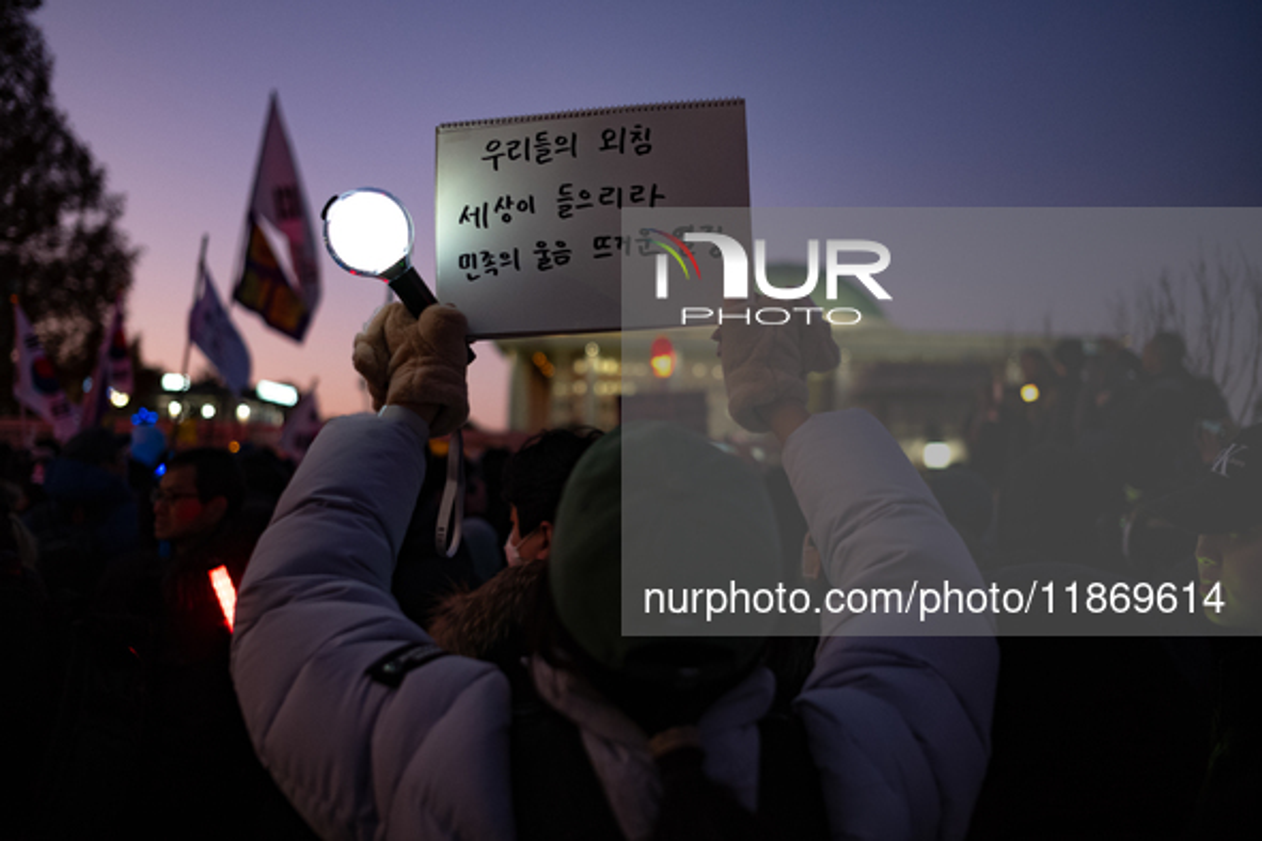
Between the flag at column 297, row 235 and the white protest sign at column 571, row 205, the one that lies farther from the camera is the flag.
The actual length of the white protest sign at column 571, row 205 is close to 39 centimeters.
